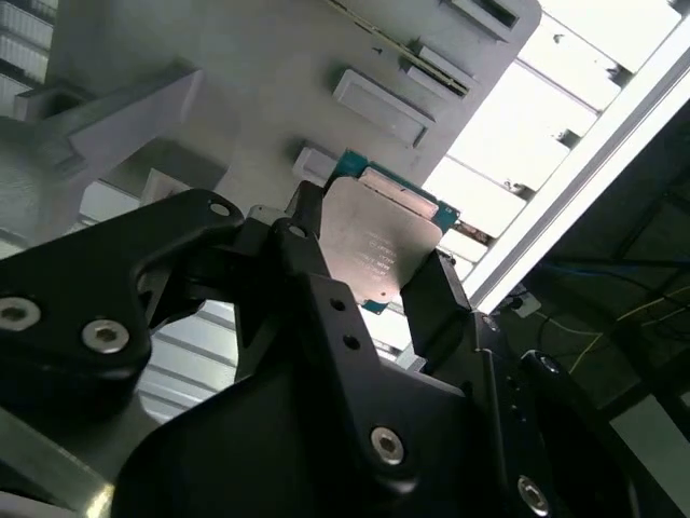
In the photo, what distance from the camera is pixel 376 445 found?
0.061 m

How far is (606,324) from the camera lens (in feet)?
4.356

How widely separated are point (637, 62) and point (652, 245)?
116.8 centimetres

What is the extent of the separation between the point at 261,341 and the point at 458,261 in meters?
0.228

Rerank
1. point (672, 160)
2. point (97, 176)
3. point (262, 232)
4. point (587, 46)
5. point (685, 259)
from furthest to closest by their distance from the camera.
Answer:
point (685, 259) > point (672, 160) > point (587, 46) > point (97, 176) > point (262, 232)

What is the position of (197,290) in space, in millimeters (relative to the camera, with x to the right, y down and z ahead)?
(-35, 8, 102)

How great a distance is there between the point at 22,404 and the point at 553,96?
0.886 ft

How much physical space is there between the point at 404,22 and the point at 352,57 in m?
0.032

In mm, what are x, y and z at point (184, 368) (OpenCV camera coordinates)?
(-137, 97, 367)

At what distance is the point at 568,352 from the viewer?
143.2 centimetres

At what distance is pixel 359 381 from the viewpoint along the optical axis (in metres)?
0.070

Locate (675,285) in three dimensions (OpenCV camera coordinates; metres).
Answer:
(0.987, 0.088, 1.254)

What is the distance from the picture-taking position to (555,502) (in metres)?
0.068

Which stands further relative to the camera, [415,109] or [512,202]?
[512,202]

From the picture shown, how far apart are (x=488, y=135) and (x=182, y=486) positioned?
248 millimetres

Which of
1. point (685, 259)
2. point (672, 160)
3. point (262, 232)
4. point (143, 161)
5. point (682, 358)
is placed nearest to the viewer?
point (262, 232)

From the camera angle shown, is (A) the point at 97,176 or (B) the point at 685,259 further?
(B) the point at 685,259

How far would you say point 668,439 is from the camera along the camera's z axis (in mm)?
1402

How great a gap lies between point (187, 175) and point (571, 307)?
1.328 meters

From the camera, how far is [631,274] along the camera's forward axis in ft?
4.037

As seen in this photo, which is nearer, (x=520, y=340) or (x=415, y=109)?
(x=415, y=109)

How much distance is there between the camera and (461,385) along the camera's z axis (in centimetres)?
9.9

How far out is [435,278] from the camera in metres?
0.144
